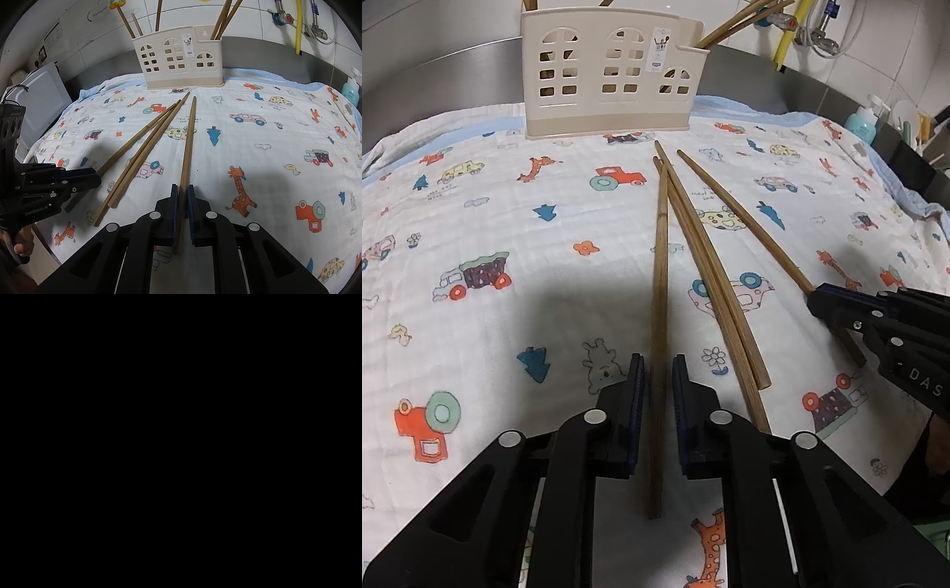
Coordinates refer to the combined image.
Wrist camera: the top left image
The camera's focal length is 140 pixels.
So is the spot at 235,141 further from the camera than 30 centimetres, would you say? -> nope
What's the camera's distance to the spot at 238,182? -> roughly 12.6 centimetres
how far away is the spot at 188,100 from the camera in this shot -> roughly 24.3 centimetres
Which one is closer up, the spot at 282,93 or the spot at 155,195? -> the spot at 155,195
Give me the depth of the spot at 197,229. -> roughly 7.1 centimetres
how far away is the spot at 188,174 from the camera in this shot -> roughly 14.0 centimetres
